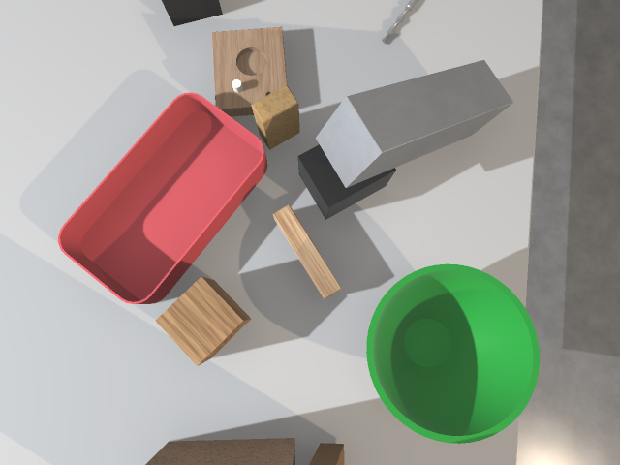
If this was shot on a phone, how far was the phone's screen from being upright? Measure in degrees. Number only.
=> 80
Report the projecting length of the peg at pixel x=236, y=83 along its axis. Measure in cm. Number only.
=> 0.7
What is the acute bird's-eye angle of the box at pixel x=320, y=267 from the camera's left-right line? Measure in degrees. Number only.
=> 58
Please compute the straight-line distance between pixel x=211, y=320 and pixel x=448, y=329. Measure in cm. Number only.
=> 18.2
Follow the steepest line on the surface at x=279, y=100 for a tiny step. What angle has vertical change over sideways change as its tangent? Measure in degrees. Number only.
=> 0
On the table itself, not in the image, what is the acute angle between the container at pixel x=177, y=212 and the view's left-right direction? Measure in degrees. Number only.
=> 53
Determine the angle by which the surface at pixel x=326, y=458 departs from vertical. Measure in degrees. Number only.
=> 0
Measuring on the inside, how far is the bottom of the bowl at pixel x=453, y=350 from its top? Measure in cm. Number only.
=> 5.9
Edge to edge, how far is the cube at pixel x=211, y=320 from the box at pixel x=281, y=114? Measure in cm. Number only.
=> 11.8
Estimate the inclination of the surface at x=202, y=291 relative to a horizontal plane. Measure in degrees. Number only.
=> 0
